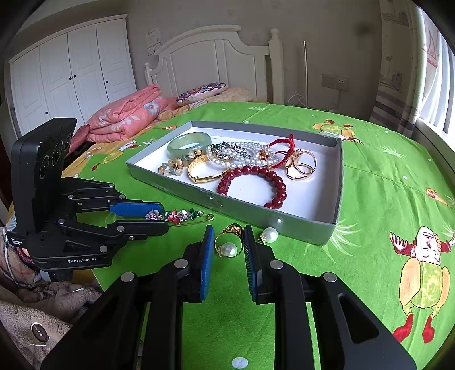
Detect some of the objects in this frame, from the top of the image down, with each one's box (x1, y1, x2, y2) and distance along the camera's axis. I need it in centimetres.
- pink floral quilt: [69, 84, 179, 153], 92.4 cm
- gray jewelry tray: [126, 121, 343, 245], 16.2 cm
- green jade bangle: [167, 132, 212, 158], 31.4 cm
- red cord bracelet: [268, 134, 295, 169], 22.5 cm
- white pearl necklace: [206, 142, 279, 169], 26.1 cm
- multicolored bead bracelet: [158, 149, 203, 176], 24.5 cm
- gold bangle: [187, 155, 227, 183], 25.8 cm
- red bead bracelet: [217, 165, 287, 209], 20.1 cm
- pearl earring: [260, 227, 278, 244], 14.1 cm

